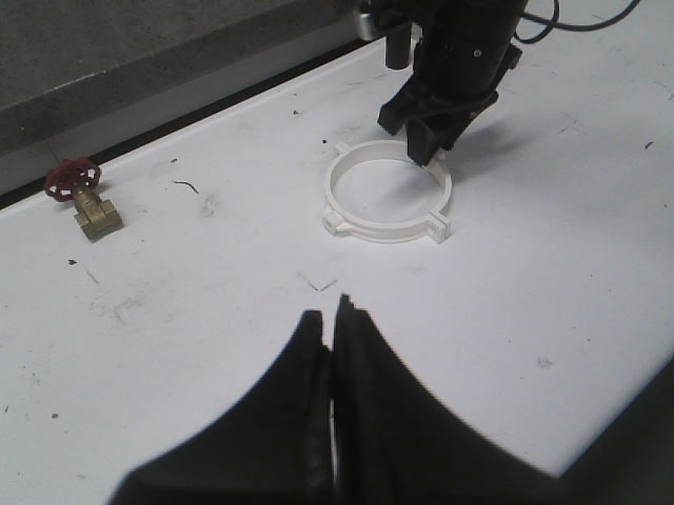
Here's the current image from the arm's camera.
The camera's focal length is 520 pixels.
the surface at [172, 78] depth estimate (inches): 21.3
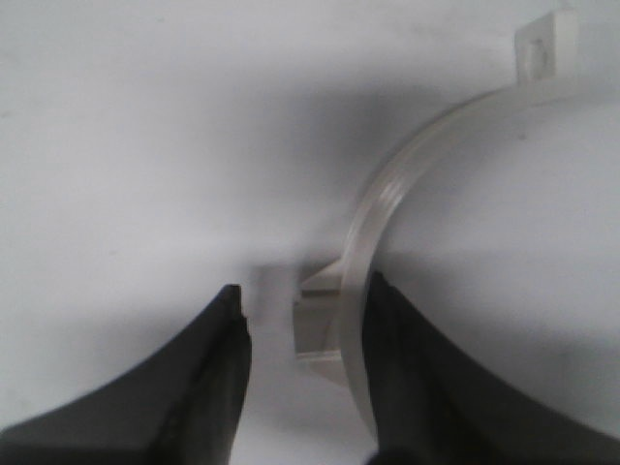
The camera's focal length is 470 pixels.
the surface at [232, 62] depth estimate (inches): 5.2
